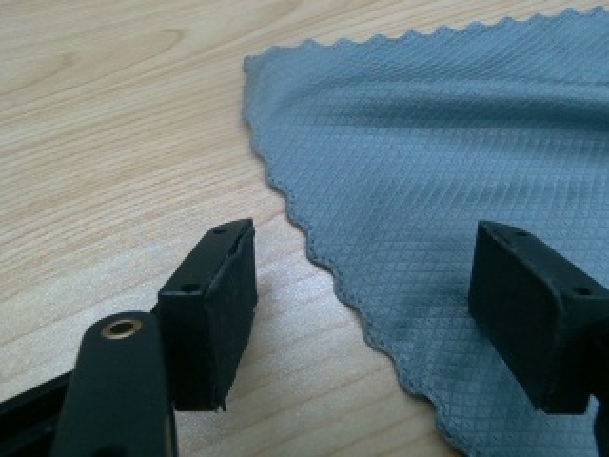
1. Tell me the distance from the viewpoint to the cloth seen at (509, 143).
Roughly 131mm
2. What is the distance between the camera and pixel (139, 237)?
Roughly 119mm
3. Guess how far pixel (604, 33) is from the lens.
Roughly 159mm
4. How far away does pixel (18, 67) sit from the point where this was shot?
Roughly 158mm
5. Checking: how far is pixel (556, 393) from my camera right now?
Roughly 65mm
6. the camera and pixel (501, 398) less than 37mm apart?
No
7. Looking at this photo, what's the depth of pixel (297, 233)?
Roughly 118mm
